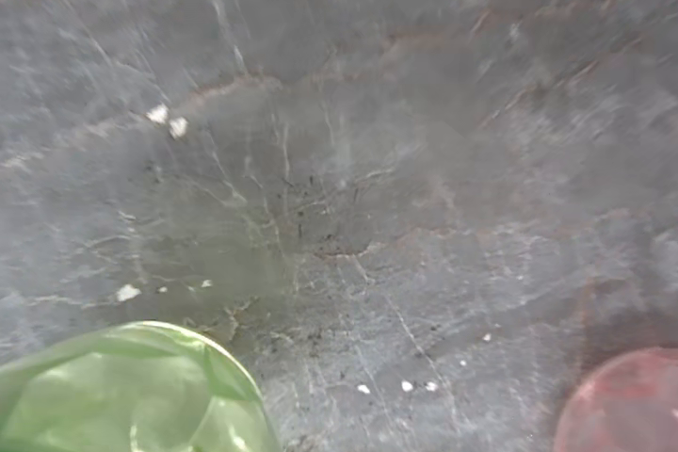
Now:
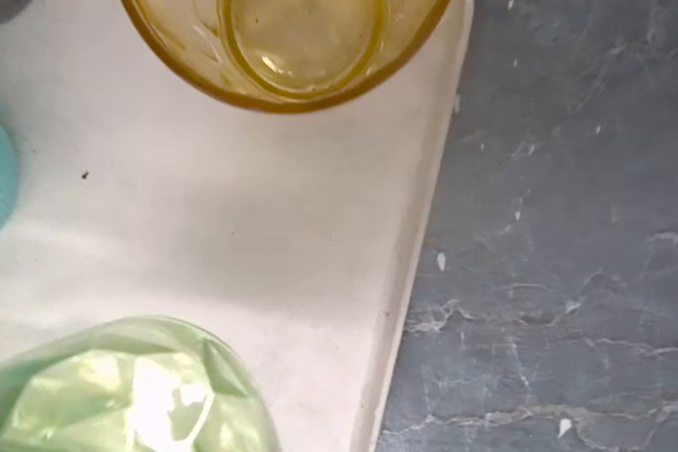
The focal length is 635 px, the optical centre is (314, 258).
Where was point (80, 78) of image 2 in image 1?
out of view
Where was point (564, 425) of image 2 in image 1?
out of view
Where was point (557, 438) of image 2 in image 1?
out of view
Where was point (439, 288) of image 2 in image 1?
out of view
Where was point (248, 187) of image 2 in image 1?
out of view
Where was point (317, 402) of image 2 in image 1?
out of view
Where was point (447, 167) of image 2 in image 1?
out of view
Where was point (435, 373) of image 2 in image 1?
out of view
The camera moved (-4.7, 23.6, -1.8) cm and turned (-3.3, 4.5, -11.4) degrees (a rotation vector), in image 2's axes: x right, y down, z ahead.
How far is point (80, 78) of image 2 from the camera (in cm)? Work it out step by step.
In image 1: out of view, so can't triangulate
Estimated depth ≈ 23.8 cm
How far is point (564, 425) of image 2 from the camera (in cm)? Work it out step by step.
In image 1: out of view, so can't triangulate
Estimated depth ≈ 25.1 cm
